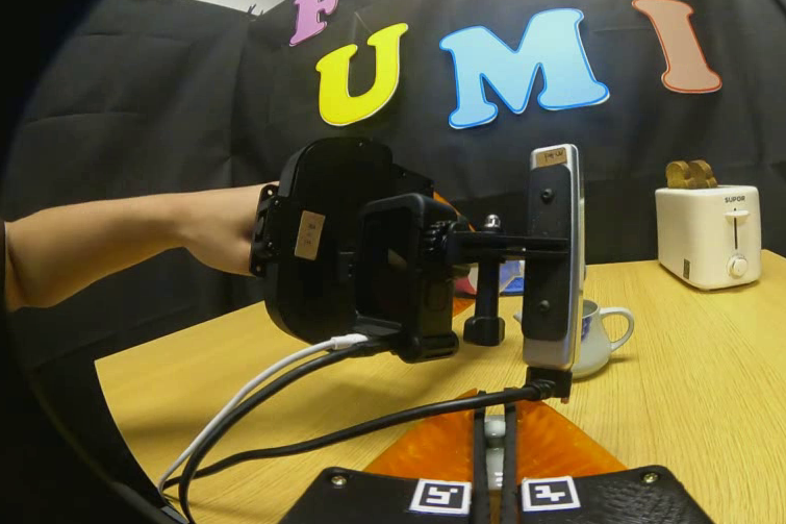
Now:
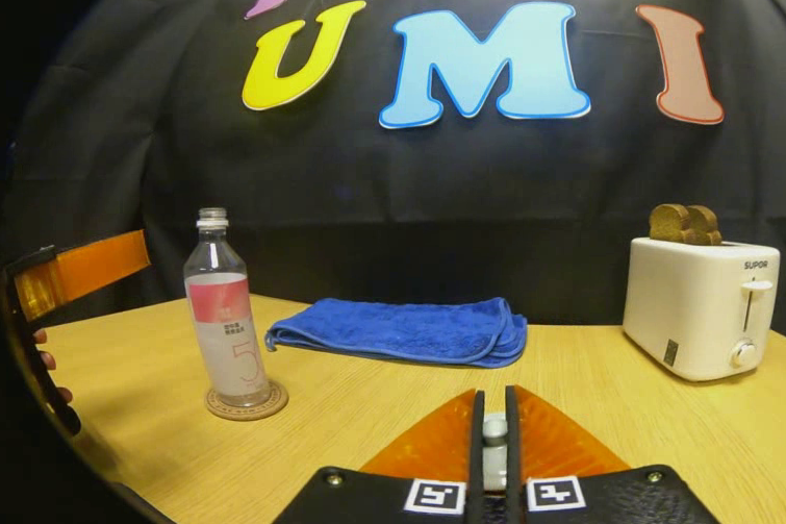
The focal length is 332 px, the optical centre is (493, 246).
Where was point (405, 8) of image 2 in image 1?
[443, 27]
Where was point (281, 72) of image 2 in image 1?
[352, 92]
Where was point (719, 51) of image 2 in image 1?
[710, 25]
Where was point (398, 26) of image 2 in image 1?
[443, 44]
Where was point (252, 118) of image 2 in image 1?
[336, 132]
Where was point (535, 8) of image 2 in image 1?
[551, 16]
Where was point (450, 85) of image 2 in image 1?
[499, 90]
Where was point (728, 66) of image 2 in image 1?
[719, 36]
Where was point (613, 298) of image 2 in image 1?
[649, 237]
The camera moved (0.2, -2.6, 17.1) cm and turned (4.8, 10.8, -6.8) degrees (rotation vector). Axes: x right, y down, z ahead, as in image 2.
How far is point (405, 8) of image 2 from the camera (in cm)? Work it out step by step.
In image 1: (443, 27)
Lens distortion: too large to triangulate
Estimated depth ~ 48.1 cm
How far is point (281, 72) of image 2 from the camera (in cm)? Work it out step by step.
In image 1: (352, 92)
Lens distortion: too large to triangulate
Estimated depth ~ 48.6 cm
